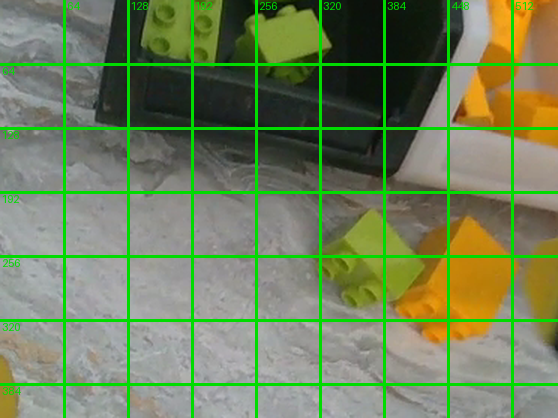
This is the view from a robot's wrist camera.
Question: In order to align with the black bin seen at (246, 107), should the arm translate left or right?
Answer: Left

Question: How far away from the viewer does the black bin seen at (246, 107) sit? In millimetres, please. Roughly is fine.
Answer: About 216 millimetres

